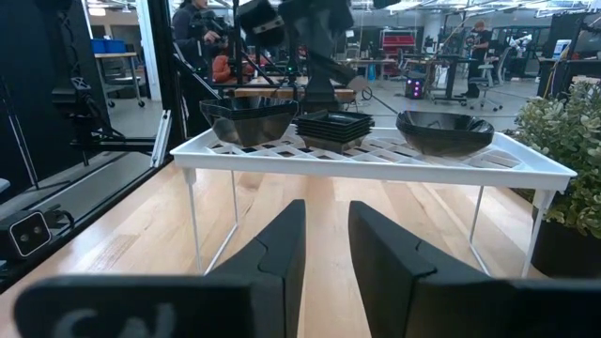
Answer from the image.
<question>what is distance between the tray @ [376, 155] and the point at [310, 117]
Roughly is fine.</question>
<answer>9 centimeters</answer>
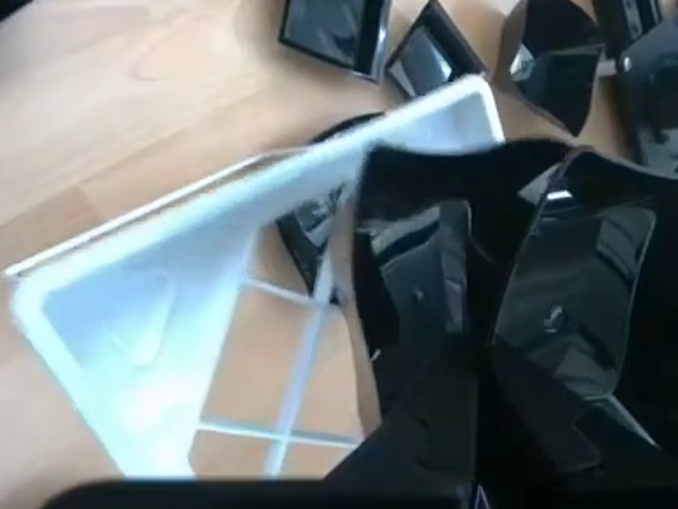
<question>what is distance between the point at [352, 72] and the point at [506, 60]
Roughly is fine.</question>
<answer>13 centimeters</answer>
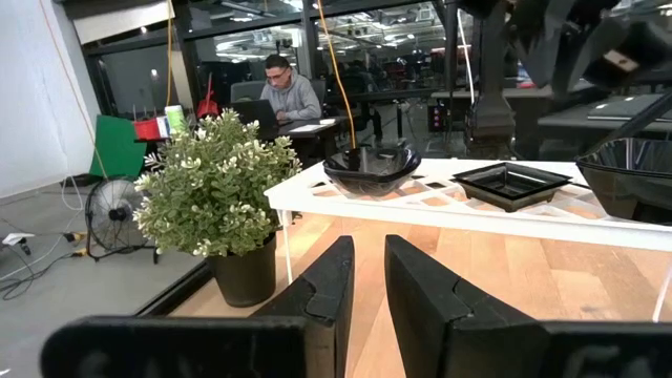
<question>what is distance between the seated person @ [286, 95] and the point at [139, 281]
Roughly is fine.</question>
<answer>181 centimeters</answer>
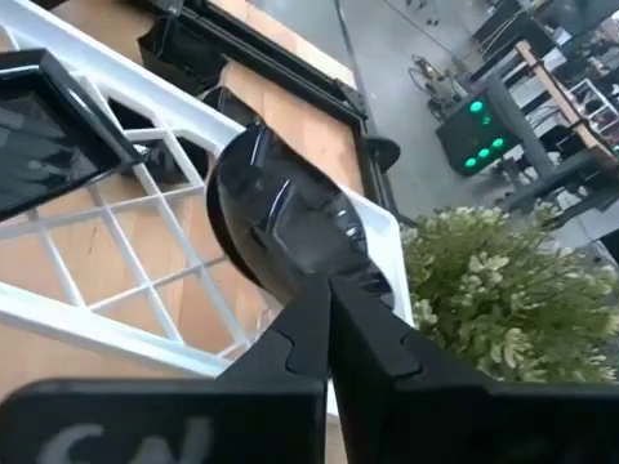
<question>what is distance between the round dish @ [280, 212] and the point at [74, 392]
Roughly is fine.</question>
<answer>13 centimeters</answer>
